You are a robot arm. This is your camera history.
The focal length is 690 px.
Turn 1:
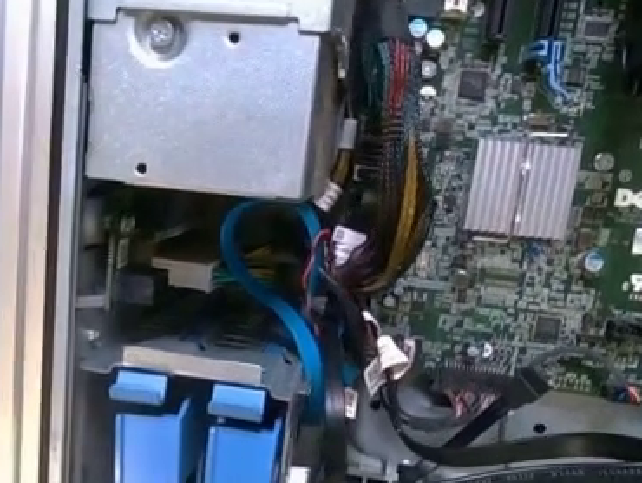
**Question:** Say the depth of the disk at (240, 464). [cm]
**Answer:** about 20.6 centimetres

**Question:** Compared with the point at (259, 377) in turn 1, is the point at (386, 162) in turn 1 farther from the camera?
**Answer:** yes

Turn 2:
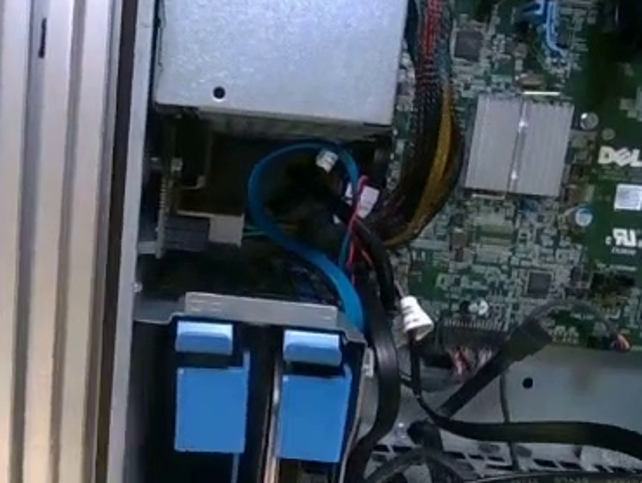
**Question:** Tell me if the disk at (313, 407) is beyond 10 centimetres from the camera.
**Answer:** yes

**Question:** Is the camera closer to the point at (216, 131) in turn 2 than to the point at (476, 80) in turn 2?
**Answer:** yes

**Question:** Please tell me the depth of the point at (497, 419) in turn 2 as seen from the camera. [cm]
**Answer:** about 35.9 centimetres

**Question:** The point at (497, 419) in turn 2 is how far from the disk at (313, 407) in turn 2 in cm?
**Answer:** about 19.0 centimetres

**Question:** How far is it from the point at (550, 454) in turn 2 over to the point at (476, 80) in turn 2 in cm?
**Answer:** about 19.3 centimetres

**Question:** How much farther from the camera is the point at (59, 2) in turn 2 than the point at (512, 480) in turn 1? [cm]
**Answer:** 14.5 centimetres

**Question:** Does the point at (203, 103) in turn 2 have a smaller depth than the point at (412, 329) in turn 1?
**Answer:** yes

